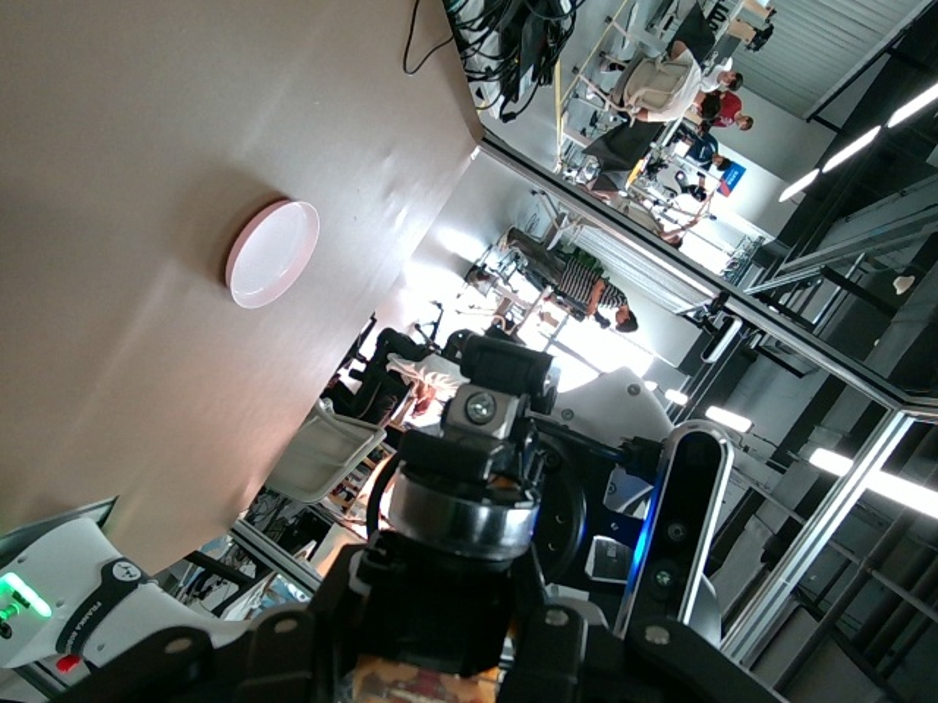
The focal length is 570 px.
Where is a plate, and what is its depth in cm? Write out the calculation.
Pixel: (271, 249)
Opposite edges: (238, 302), (304, 202)
Span in pixels = √((304 - 238)² + (302 - 202)²) = 120 px
Physical span ≈ 18.0 cm
Distance = focal length · physical span / span in pixels = 570 · 18.0 / 120 = 85.5 cm
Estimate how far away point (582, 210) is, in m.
1.302
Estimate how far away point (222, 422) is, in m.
1.080
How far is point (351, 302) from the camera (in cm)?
131.1
